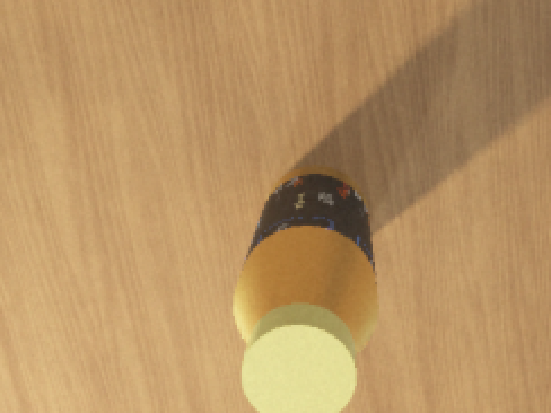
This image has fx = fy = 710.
Depth comparison of the bottle near (308, 296) and pixel (425, 95): the farther is pixel (425, 95).
In camera coordinates, pixel (188, 211) has a depth of 12.5 inches.
The distance from the camera to pixel (436, 251) is 12.3 inches.
Measured from the camera, pixel (473, 66) is 11.3 inches away.
The vector from pixel (473, 66) to pixel (543, 364) has a length of 5.7 inches.
The z-distance from the camera to pixel (543, 364) is 12.8 inches.
In camera coordinates, pixel (421, 179) has a depth of 12.0 inches.
